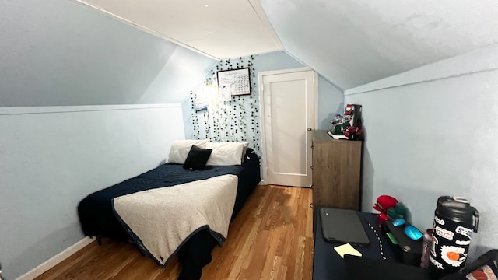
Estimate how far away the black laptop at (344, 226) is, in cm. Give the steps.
Edge pixels: (320, 208), (368, 244)
Real span ≈ 34.8 cm
Apparent span = √((368 - 320)² + (244 - 208)²) = 60 px
Focal length ≈ 190 px
Distance = focal length · real span / apparent span = 190 · 34.8 / 60 = 110.2 cm
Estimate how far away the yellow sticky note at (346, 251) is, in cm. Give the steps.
Edge pixels: (333, 247), (361, 255)
Real span ≈ 14.4 cm
Apparent span = √((361 - 333)² + (255 - 247)²) = 29 px
Distance = focal length · real span / apparent span = 190 · 14.4 / 29 = 94.3 cm
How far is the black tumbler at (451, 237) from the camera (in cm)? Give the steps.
Edge pixels: (447, 195), (438, 278)
Real span ≈ 27.2 cm
Apparent span = √((447 - 438)² + (278 - 195)²) = 83 px
Distance = focal length · real span / apparent span = 190 · 27.2 / 83 = 62.3 cm
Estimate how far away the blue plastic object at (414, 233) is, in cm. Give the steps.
Edge pixels: (405, 226), (420, 238)
Real span ≈ 9.3 cm
Apparent span = √((420 - 405)² + (238 - 226)²) = 19 px
Distance = focal length · real span / apparent span = 190 · 9.3 / 19 = 93.0 cm
